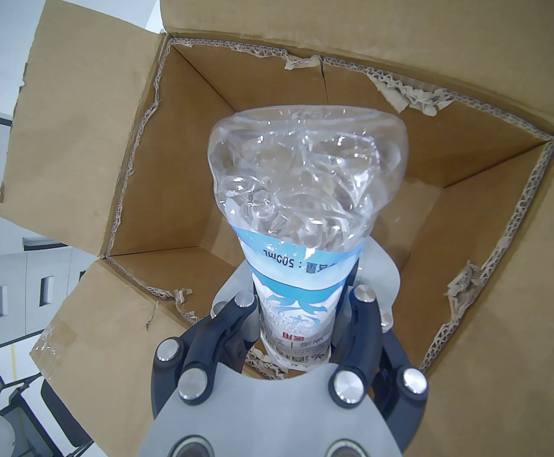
Which of these two is further from the camera: the spot at pixel (236, 100), the spot at pixel (99, 405)? Reply in plain English.
=> The spot at pixel (236, 100), by depth.
What's the camera's distance to the spot at pixel (83, 419)? Round it. Reply in plain English.
=> It's about 6 inches away.
Depth comparison between the spot at pixel (68, 335) and the spot at pixel (233, 310): which is farther? Reply in plain English.
=> The spot at pixel (68, 335) is further away.
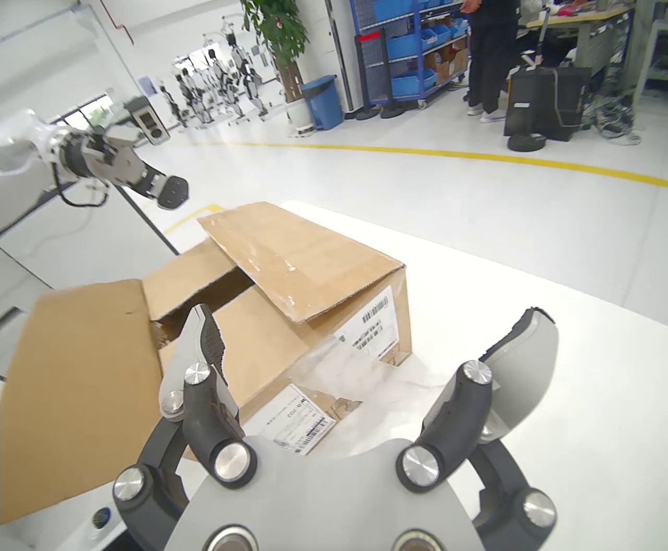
Which of these two is further from the camera: the spot at pixel (492, 372), the box at (293, 291)? Reply in plain English.
=> The box at (293, 291), by depth.
What's the camera's distance to the spot at pixel (395, 134)? Round it. Reply in plain English.
=> It's about 101 inches away.
Depth comparison between the spot at pixel (460, 91) and the spot at pixel (380, 433): which is farther? Reply in plain English.
=> The spot at pixel (460, 91) is further away.
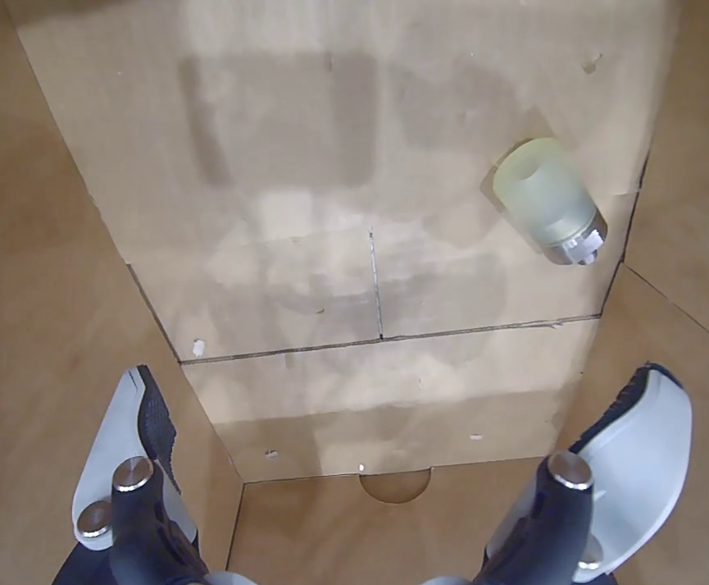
Which of these two is further from the camera: the small pale bottle at (548, 205), the spot at pixel (261, 441)? Reply in plain English.
=> The spot at pixel (261, 441), by depth.
What's the camera's distance to the spot at pixel (670, 281)? Round it. Reply in plain English.
=> It's about 6 inches away.
Depth comparison between the spot at pixel (201, 428) and the spot at pixel (691, 27): which is farther? Reply in plain English.
=> The spot at pixel (201, 428) is further away.
